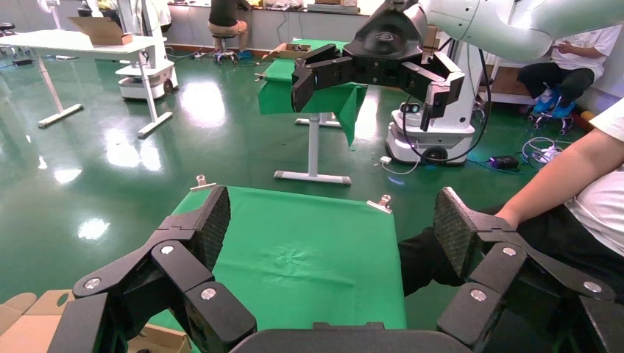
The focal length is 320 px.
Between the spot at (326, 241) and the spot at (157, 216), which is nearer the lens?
the spot at (326, 241)
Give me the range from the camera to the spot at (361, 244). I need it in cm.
79.4 centimeters
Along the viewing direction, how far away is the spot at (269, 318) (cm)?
61.9 centimeters
